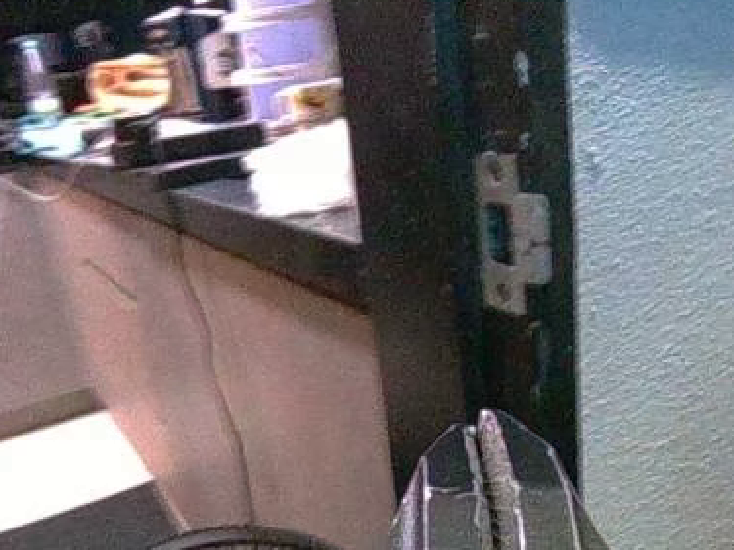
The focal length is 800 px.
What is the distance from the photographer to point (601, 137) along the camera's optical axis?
0.343 m

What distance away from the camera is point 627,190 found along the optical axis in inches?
14.11

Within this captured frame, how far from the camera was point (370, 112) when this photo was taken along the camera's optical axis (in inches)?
16.23

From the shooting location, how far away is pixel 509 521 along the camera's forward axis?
8.1 cm

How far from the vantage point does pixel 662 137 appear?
36.2 centimetres

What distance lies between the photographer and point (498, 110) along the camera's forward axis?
1.111 feet

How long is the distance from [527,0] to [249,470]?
0.774m

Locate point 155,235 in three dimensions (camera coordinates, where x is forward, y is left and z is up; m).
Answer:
(1.054, 0.275, 0.050)

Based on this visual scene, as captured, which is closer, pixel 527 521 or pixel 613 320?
pixel 527 521

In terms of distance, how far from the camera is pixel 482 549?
7.7 centimetres

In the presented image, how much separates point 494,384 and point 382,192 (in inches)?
4.51

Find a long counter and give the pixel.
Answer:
(235,212)

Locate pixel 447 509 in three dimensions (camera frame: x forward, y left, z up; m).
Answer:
(0.082, -0.008, -0.025)

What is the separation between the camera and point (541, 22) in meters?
0.318

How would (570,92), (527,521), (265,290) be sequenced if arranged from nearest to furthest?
(527,521) < (570,92) < (265,290)

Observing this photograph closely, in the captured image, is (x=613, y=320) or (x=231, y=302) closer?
(x=613, y=320)

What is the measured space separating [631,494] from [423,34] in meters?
0.253

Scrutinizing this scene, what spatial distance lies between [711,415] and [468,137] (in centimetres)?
21.2
